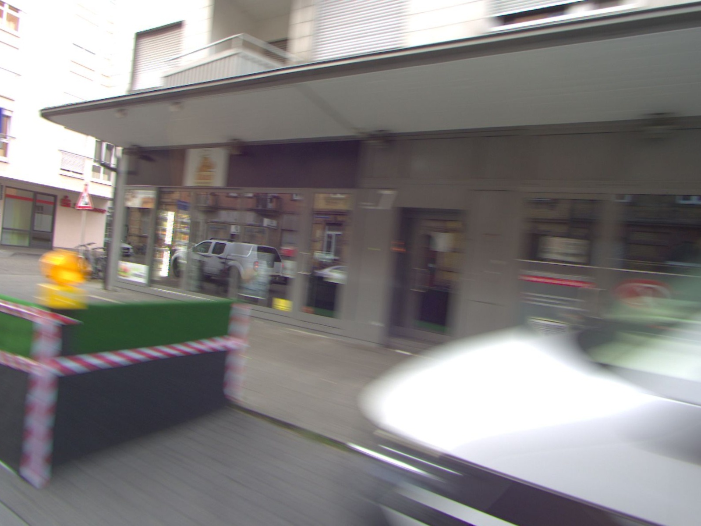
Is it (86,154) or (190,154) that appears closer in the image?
(190,154)

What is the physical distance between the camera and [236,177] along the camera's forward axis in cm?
876

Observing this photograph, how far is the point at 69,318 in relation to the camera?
23.1 ft

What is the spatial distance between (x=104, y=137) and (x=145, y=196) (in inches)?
58.9

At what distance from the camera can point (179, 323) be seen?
753 centimetres

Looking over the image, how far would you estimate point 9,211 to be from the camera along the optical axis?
72.3 feet

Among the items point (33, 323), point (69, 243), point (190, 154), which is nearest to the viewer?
point (33, 323)

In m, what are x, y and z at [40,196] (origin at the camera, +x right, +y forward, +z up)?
(-19.01, 25.85, 3.90)

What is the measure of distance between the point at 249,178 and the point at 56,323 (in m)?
4.13

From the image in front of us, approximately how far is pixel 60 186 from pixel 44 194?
2578mm

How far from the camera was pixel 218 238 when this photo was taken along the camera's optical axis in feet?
43.8

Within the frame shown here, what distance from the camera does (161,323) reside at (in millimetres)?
7407

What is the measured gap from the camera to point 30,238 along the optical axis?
2271cm

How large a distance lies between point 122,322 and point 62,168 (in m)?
19.0

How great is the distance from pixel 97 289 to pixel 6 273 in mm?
4568

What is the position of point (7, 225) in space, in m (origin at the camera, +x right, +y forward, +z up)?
(-17.93, 21.98, 1.90)

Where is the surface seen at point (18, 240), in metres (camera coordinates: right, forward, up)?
(-17.81, 22.53, 1.16)

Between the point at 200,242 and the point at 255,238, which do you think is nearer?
the point at 200,242

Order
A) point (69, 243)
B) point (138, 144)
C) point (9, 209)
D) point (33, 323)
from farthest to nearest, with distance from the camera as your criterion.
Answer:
point (69, 243) > point (9, 209) > point (138, 144) > point (33, 323)

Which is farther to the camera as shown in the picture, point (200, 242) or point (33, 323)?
point (200, 242)

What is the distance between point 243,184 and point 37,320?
415 cm

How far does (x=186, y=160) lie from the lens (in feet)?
31.4

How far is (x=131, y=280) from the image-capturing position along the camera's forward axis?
10276 mm
